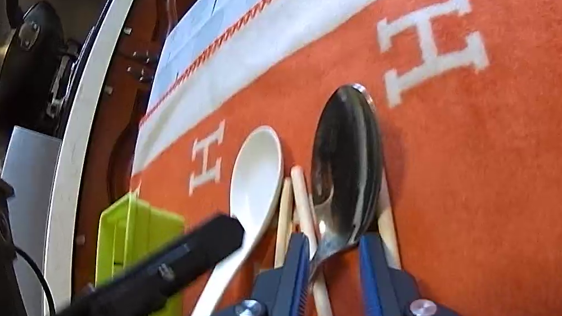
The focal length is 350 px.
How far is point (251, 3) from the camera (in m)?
0.27
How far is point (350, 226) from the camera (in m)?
0.12
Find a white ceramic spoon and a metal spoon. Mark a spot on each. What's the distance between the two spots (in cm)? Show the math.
White ceramic spoon: at (255, 190), depth ≈ 17.1 cm
Metal spoon: at (346, 167), depth ≈ 12.8 cm
Gap in the image plane ≈ 4.6 cm
Depth gap = 17.1 − 12.8 = 4.3 cm
Distance = √(gap in the image plane² + depth gap²) = √(4.6² + 4.3²) = 6.3 cm
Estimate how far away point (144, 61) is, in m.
0.53
